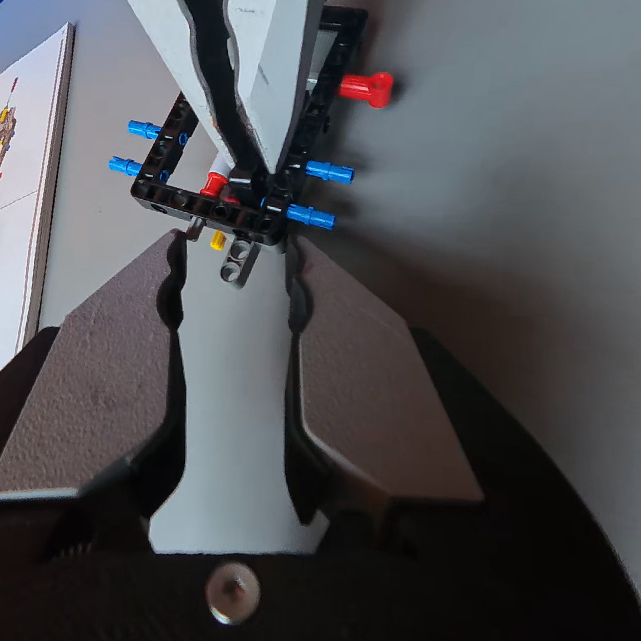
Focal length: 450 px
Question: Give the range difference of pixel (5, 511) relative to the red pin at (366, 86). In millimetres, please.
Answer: -89 millimeters

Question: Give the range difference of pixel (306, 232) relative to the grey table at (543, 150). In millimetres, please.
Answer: 24 millimeters

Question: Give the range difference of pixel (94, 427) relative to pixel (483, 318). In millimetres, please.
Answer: -67 millimeters

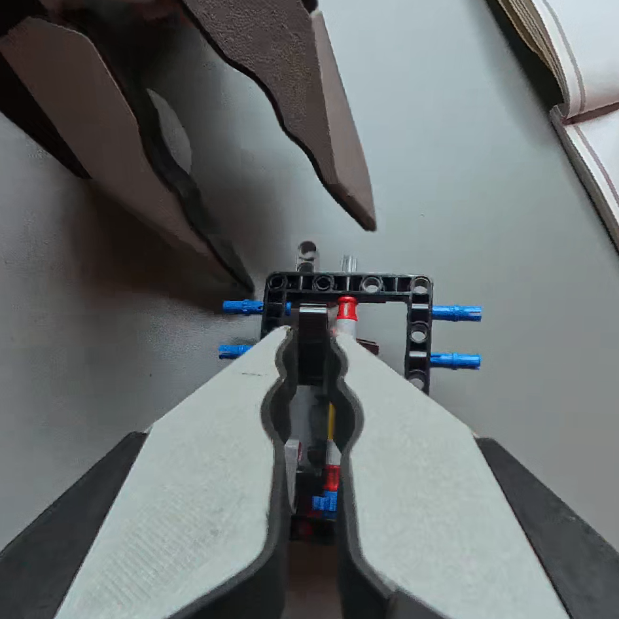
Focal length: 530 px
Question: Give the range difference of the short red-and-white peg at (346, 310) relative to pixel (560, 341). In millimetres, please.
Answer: -38 millimeters

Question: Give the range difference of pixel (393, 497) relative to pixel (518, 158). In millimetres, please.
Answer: -158 millimeters

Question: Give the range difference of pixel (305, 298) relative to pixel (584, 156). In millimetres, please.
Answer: -55 millimeters

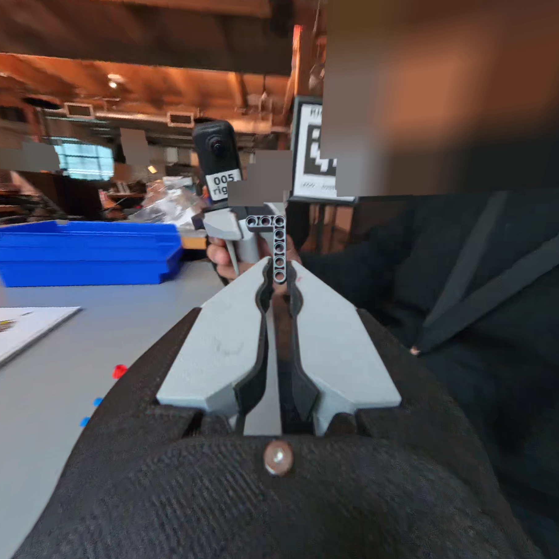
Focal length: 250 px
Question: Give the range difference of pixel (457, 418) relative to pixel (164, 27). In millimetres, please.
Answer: -3346 millimeters

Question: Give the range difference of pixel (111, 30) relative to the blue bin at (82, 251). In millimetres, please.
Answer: 3022 millimeters

